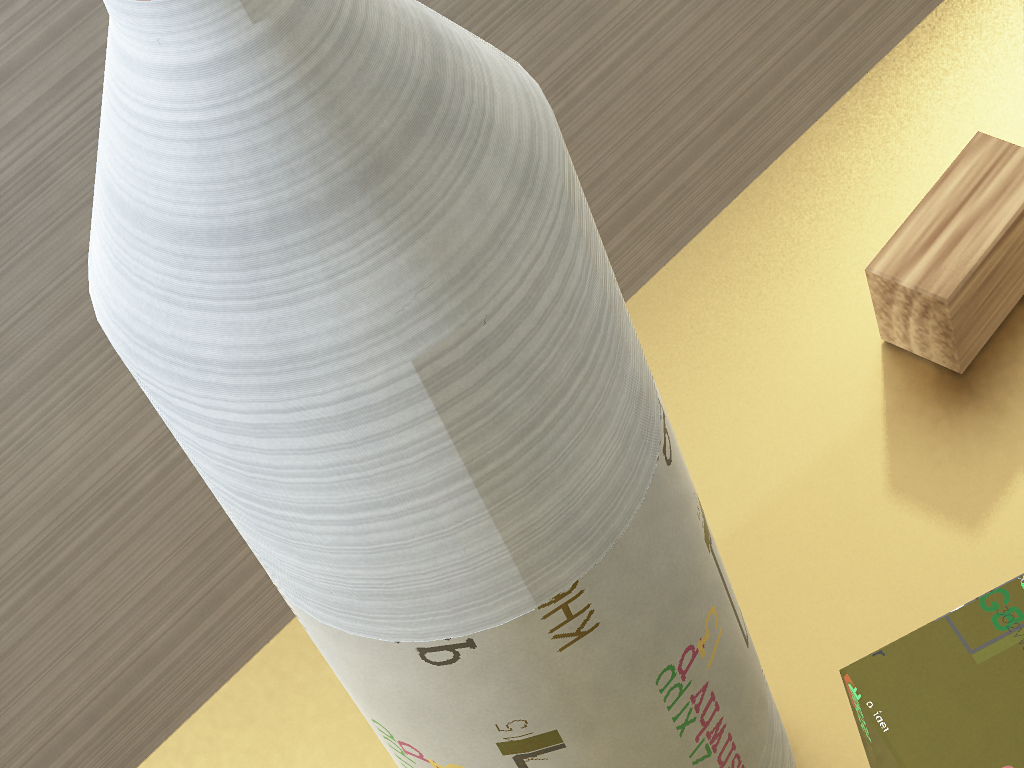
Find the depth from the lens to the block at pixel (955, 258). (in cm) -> 58.6 centimetres
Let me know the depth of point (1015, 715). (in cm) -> 37.2 centimetres
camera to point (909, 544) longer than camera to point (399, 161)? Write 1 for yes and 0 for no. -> 1
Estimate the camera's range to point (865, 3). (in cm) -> 108.7 centimetres
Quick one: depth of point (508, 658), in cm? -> 41.5 centimetres
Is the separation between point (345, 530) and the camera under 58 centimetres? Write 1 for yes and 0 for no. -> 1
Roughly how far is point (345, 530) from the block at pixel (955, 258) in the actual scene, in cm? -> 26.3 centimetres
